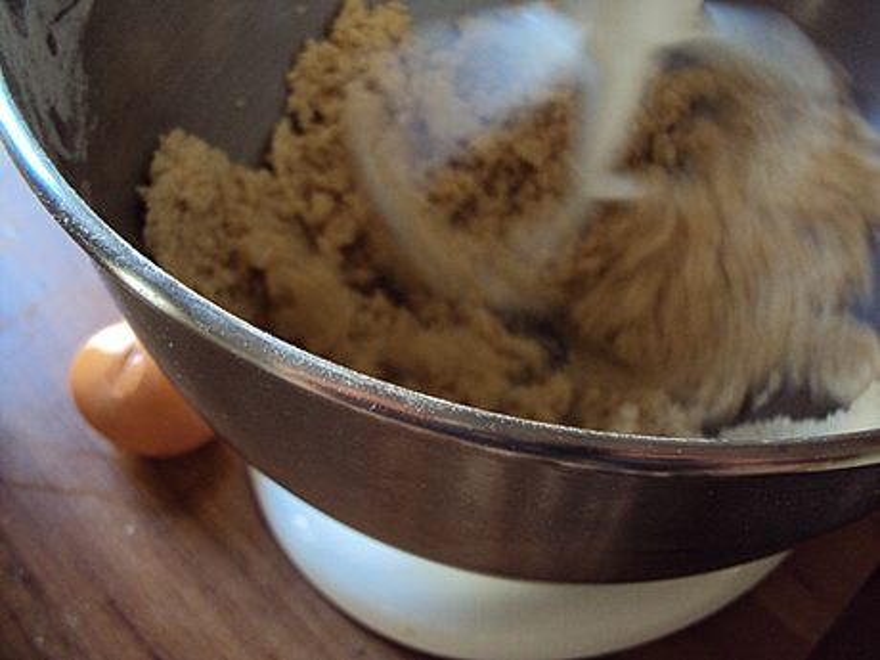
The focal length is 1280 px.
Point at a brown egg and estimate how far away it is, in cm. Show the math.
Position in the image: (132, 396)
Edges: (83, 347), (192, 450)
Apparent size = sqrt((192 - 83)^2 + (450 - 347)^2) = 150 px
Actual size: about 4.9 cm
Depth = focal length * actual size / apparent size = 1280 * 4.9 / 150 = 41.8 cm
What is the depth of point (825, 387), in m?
0.43
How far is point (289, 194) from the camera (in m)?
0.48
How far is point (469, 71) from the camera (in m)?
0.49
